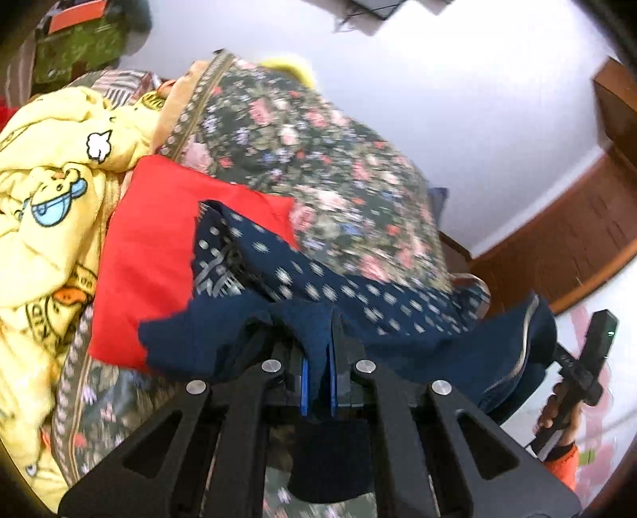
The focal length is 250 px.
Need to know the nearer one: the folded red cloth at [159, 247] or point [323, 81].

The folded red cloth at [159, 247] is closest.

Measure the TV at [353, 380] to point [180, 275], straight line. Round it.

I can't find the TV in this picture.

